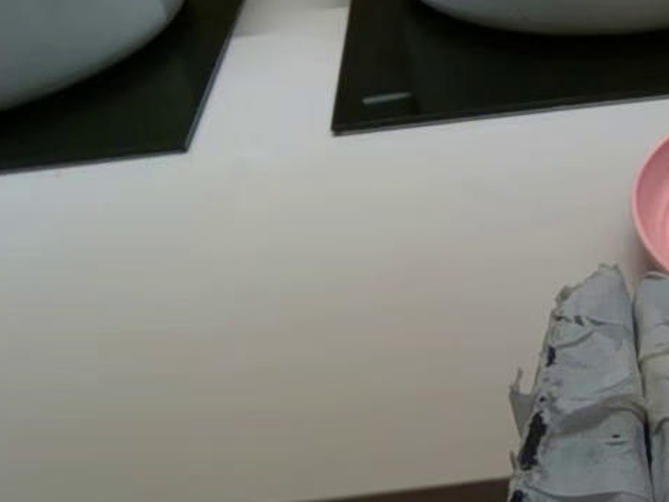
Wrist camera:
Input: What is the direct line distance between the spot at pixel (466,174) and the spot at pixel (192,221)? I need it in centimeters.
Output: Best guess: 14.1 centimetres.
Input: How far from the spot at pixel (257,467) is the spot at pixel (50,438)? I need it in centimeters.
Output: 9.1 centimetres or so.
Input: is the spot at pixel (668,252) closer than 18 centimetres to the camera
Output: no
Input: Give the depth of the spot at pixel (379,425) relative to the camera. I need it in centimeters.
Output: Its depth is about 35.5 centimetres.
